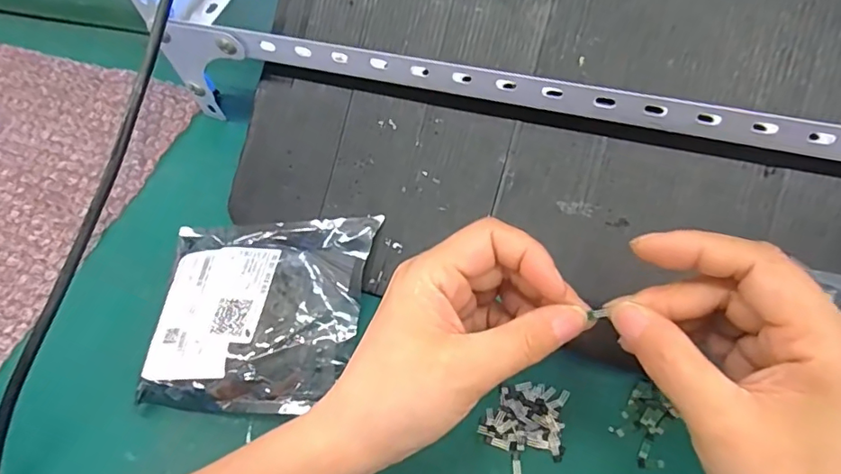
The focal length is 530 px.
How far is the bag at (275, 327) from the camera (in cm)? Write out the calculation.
Edge pixels: (136, 399), (384, 217)
Actual size ≈ 17.9 cm
Apparent size = sqrt((384 - 136)^2 + (399 - 217)^2) = 308 px
Distance from the camera = focal length * actual size / apparent size = 530 * 17.9 / 308 = 30.8 cm
